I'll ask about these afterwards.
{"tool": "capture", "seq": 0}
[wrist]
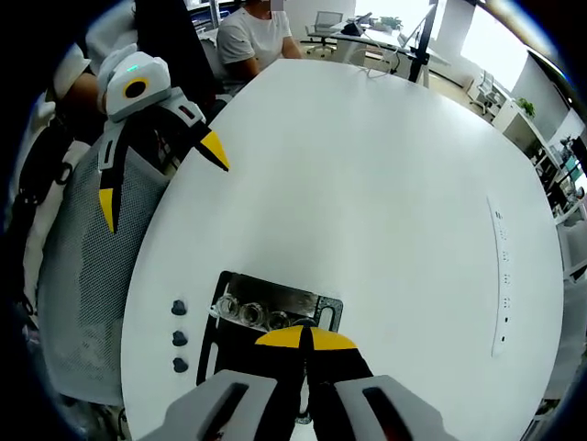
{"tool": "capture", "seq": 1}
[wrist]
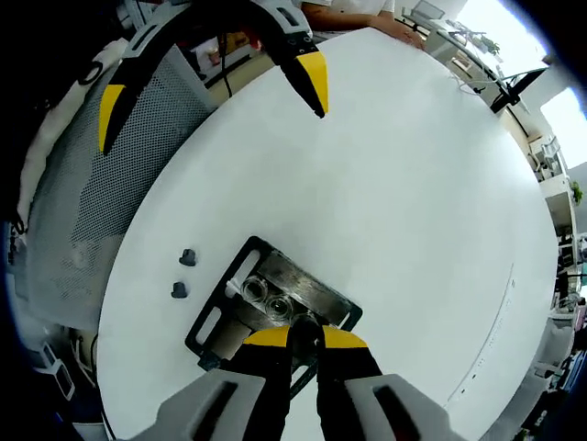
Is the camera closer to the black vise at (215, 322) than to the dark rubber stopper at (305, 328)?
No.

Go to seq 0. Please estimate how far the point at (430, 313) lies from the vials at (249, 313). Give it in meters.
0.208

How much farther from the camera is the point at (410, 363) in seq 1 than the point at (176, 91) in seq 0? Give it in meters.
0.031

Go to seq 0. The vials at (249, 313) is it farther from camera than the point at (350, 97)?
No.

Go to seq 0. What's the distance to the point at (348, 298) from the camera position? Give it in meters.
0.199

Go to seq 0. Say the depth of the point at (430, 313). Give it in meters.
0.186

